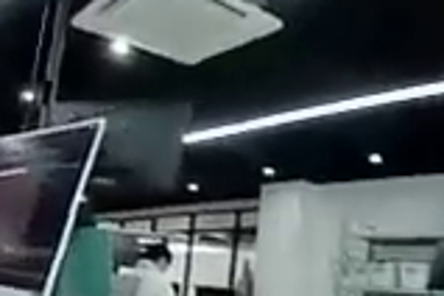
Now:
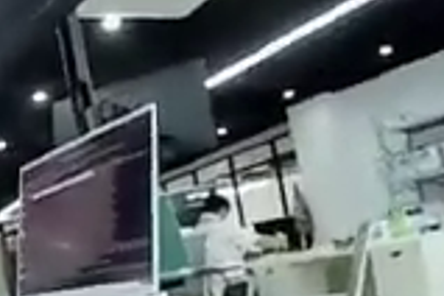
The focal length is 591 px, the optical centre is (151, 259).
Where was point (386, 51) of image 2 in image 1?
[375, 160]
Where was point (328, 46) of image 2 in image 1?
[319, 136]
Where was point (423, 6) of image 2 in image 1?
[423, 127]
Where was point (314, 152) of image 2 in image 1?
[275, 234]
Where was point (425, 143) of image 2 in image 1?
[385, 258]
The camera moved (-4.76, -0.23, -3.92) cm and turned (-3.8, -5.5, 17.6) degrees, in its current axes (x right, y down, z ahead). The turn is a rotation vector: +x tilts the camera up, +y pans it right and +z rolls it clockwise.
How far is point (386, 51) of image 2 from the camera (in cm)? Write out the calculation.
Match in image 1: (375, 160)
Lens distortion: too large to triangulate
Estimated depth ~ 523.0 cm
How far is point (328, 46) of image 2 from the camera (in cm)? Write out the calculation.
Match in image 1: (319, 136)
Lens distortion: too large to triangulate
Estimated depth ~ 516.2 cm
